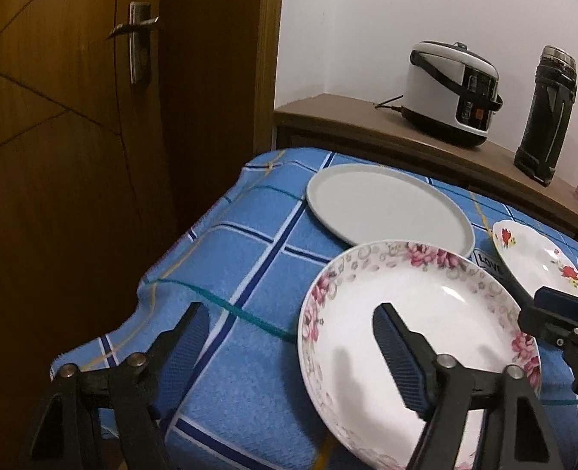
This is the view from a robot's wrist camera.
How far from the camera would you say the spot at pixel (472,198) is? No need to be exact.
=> The depth is 33 centimeters.
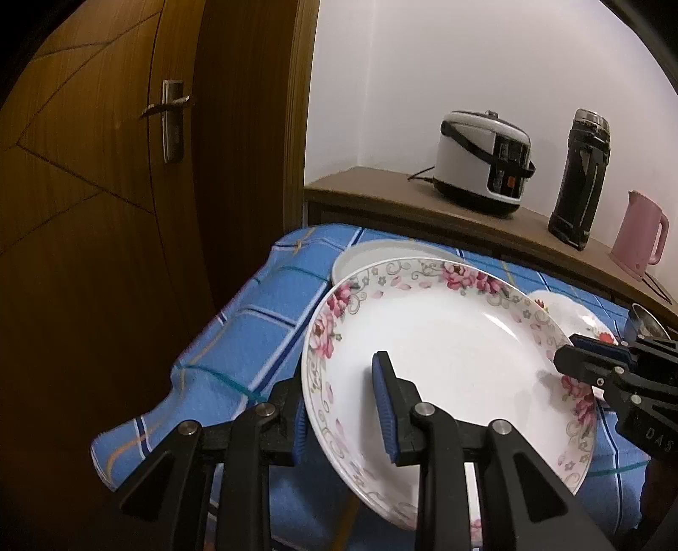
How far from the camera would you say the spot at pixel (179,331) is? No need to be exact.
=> The depth is 48 centimeters.
